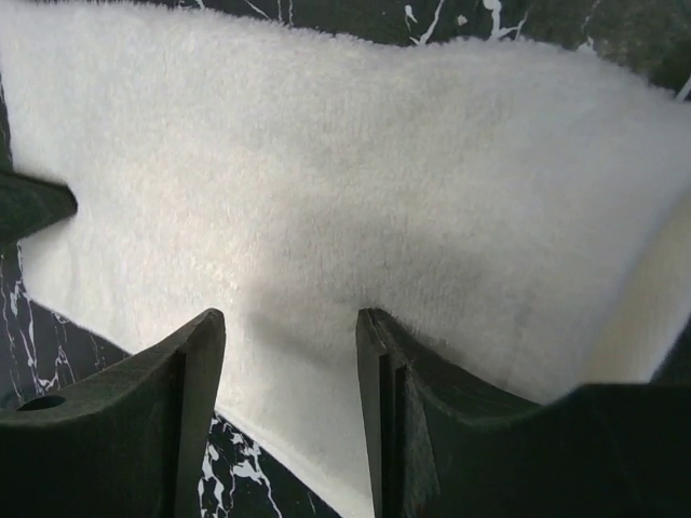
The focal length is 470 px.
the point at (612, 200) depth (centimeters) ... 10.9
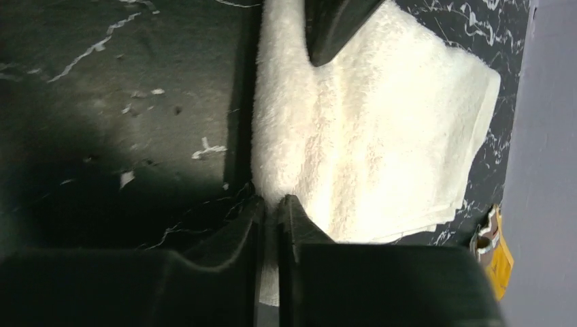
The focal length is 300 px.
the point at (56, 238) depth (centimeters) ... 9.8
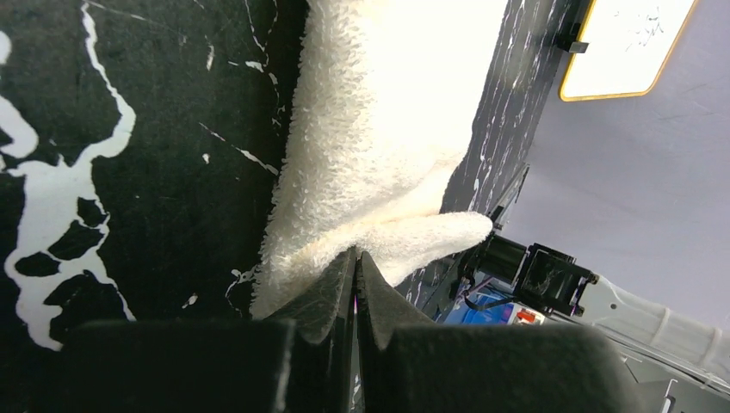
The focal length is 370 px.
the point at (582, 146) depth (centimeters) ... 68.6
